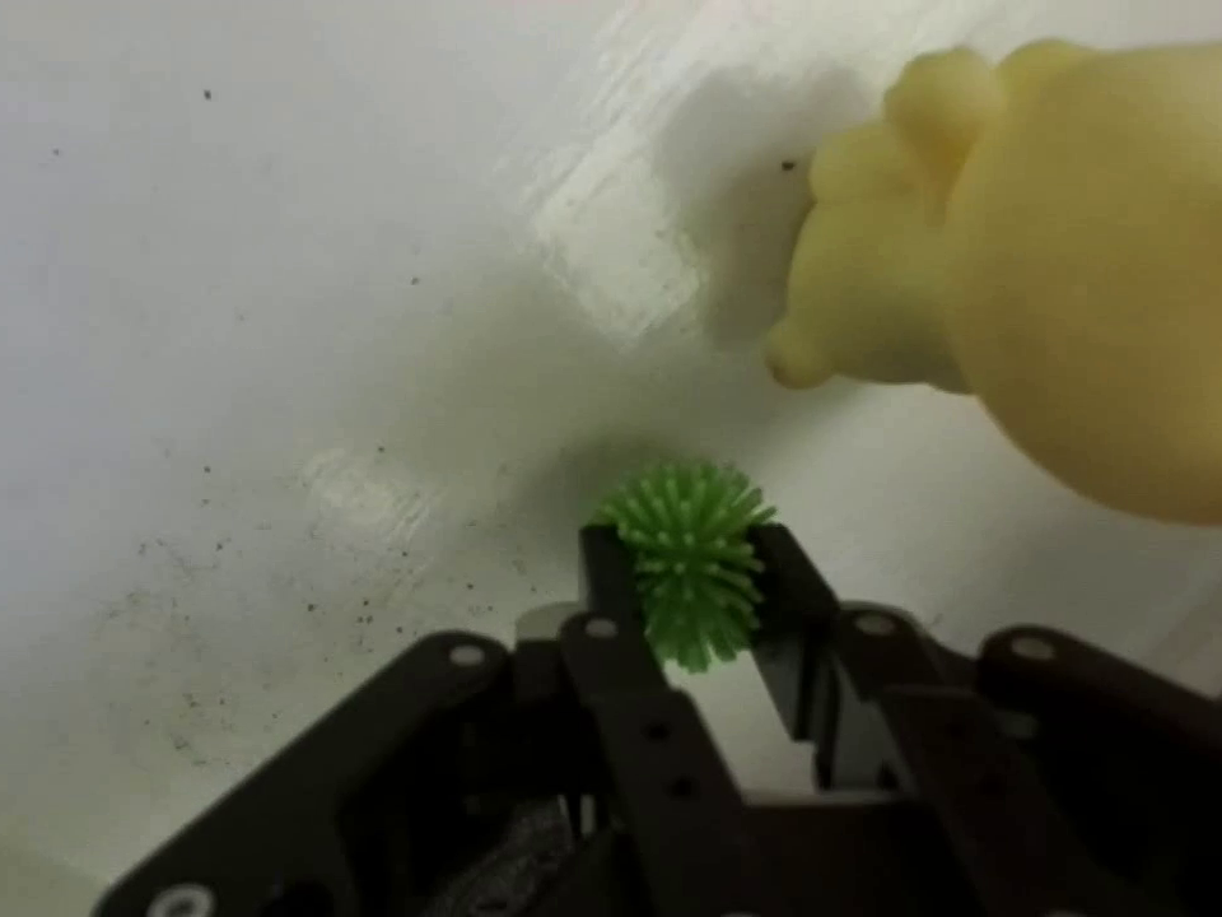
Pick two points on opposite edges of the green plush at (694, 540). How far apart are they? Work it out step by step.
True span ≈ 3.6 cm
Edges: (659, 464), (746, 650)
Apparent span = √((746 - 659)² + (650 - 464)²) = 205 px
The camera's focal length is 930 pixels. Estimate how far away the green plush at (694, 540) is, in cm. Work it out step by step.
Depth = focal length × true span / apparent span = 930 × 3.6 / 205 = 16.3 cm
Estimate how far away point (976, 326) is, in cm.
11.8
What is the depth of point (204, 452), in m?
0.177
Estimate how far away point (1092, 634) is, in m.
0.229
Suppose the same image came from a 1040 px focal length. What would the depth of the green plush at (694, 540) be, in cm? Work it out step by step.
Depth = focal length × true span / apparent span = 1040 × 3.6 / 205 = 18.3 cm
